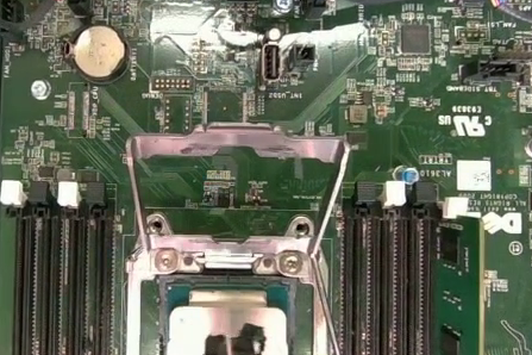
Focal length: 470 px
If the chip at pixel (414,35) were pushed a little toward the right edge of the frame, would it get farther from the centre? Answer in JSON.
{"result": "yes"}
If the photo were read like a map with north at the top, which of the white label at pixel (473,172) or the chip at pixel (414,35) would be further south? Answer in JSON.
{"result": "the white label"}
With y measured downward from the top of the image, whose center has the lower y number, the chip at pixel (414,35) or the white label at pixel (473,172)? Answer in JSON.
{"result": "the chip"}
